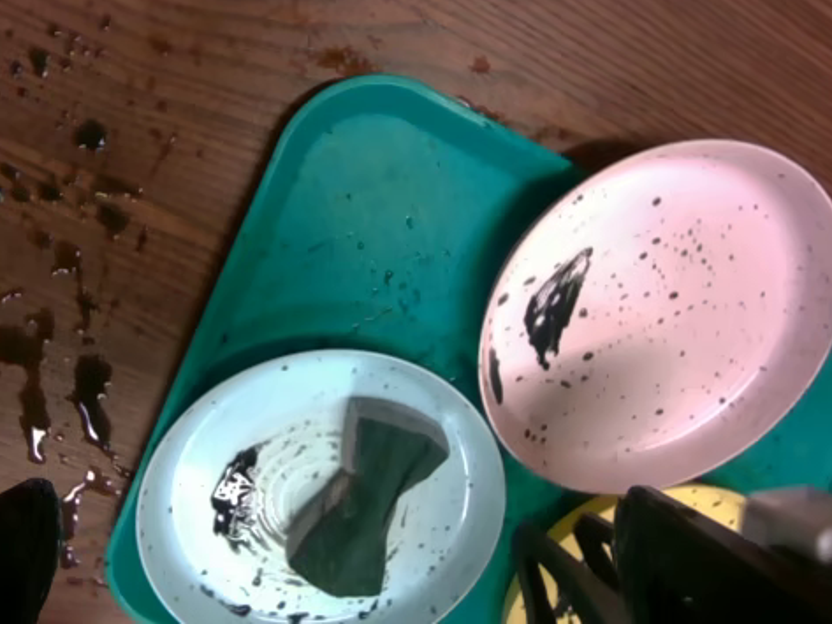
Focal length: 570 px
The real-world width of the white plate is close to 7.4 inches.
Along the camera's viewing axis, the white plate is 11.7 inches out.
